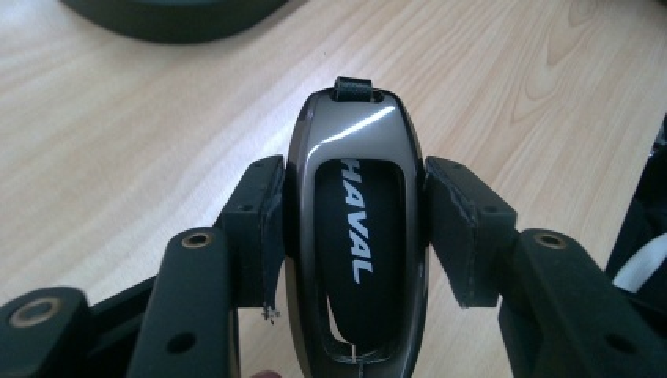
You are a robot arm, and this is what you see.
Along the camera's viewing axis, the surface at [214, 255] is 6.7cm out.
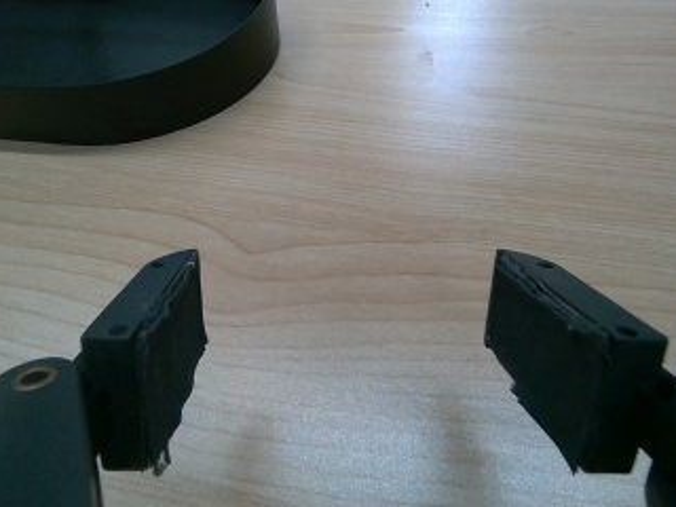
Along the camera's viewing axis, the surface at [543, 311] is 8.1cm out.
